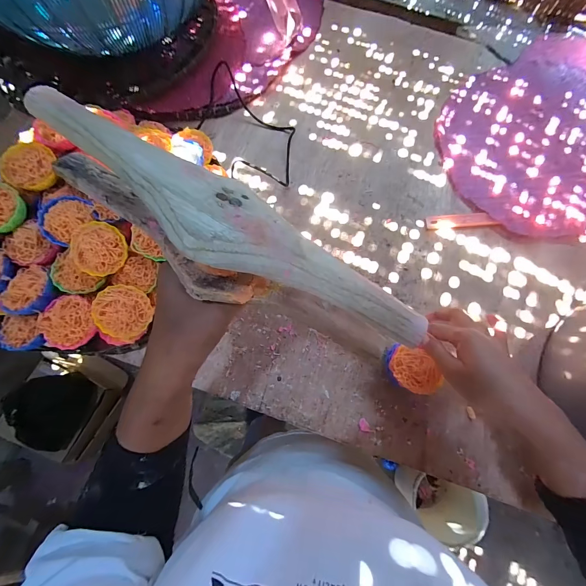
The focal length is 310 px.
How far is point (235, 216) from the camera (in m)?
0.17
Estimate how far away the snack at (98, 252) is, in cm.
35.6
